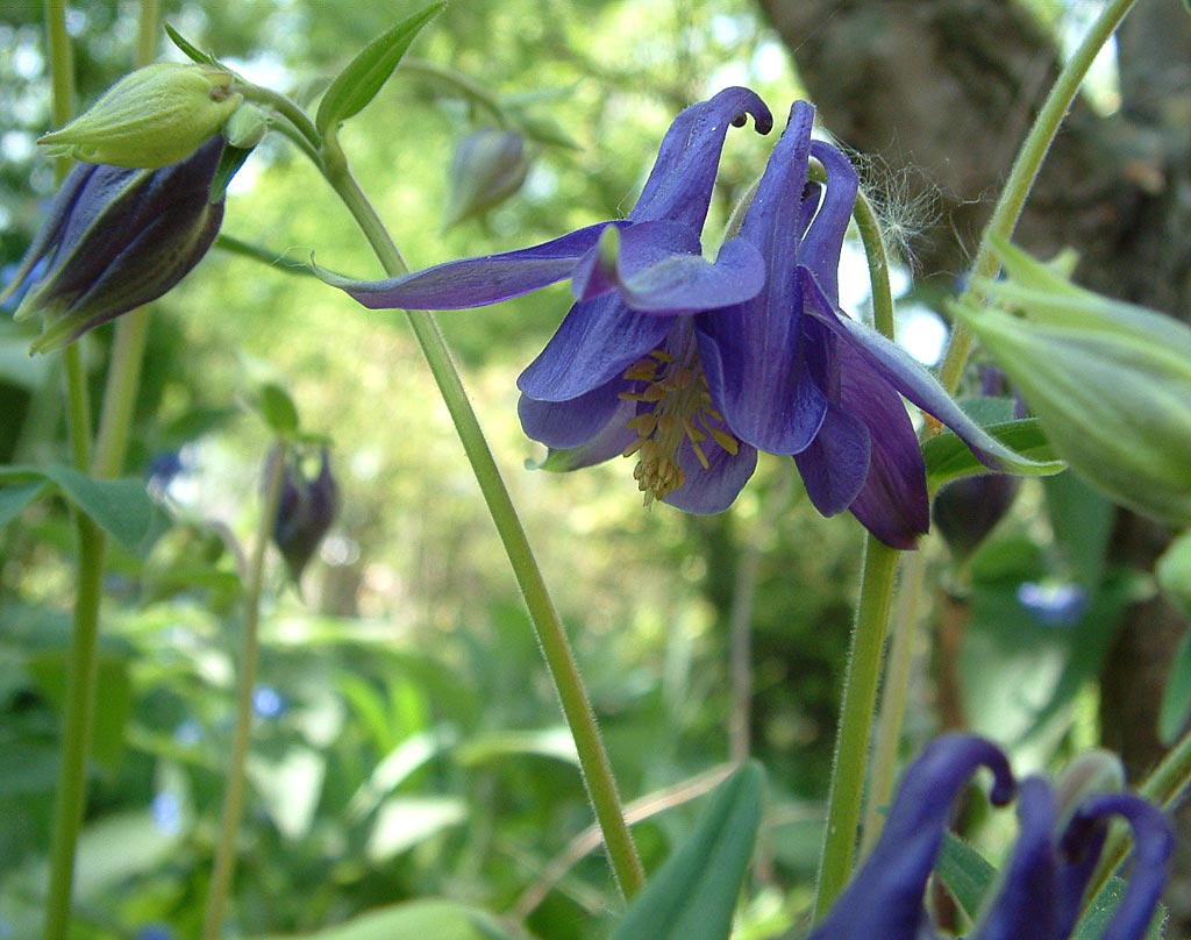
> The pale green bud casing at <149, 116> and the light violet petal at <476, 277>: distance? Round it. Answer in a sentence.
The straight-line distance between the pale green bud casing at <149, 116> and the light violet petal at <476, 277> is 3 cm.
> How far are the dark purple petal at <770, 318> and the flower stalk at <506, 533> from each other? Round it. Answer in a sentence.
The distance of the dark purple petal at <770, 318> from the flower stalk at <506, 533> is about 3 cm.
